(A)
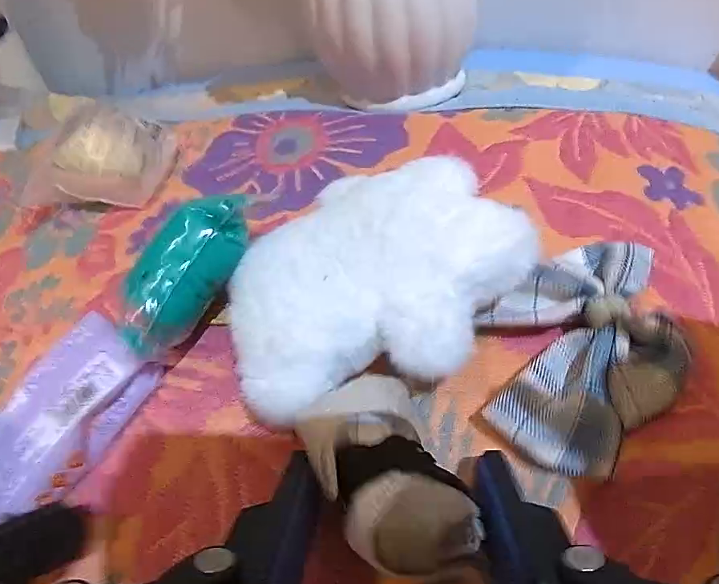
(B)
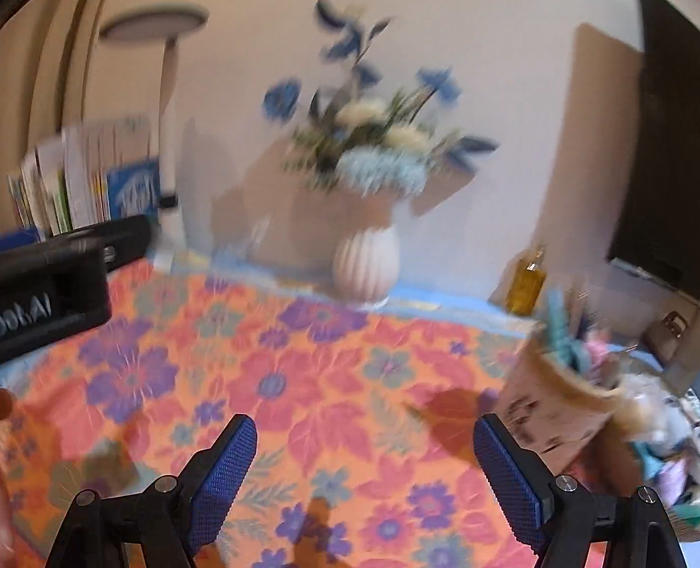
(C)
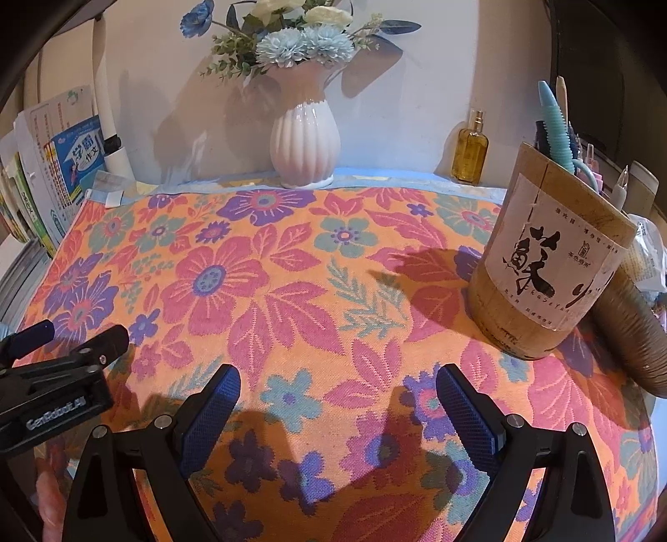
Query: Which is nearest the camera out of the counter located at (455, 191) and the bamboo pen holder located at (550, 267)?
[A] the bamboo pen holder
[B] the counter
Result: A
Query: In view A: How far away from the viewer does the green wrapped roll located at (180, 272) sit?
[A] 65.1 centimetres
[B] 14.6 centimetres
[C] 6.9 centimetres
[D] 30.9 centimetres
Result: B
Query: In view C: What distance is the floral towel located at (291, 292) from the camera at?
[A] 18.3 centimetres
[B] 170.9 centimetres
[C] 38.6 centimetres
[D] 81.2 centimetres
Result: A
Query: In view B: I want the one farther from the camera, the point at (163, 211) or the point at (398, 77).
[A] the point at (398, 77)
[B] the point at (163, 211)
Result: B
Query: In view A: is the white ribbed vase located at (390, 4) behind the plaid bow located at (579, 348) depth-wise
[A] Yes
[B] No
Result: A
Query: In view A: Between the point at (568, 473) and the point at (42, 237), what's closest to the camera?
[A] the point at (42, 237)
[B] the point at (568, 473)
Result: B
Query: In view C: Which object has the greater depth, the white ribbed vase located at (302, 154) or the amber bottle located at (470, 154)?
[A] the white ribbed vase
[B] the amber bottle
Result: B
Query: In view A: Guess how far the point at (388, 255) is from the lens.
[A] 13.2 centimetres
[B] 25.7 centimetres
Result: A
